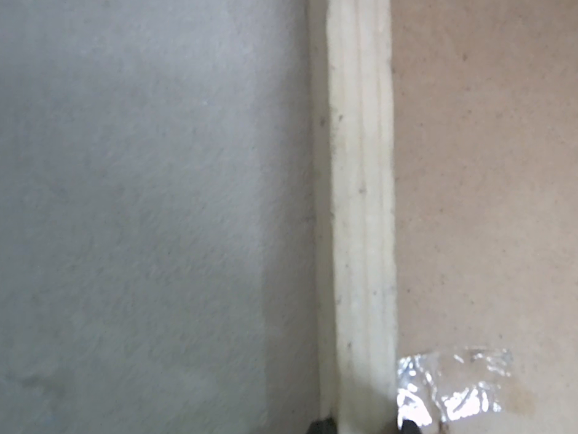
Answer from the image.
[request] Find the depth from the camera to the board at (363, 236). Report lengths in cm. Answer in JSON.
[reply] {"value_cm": 8.5}
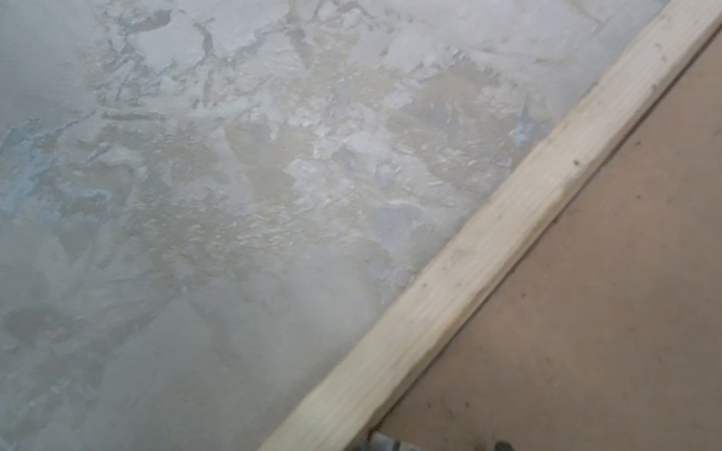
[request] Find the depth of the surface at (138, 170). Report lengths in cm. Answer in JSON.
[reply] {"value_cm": 17.1}
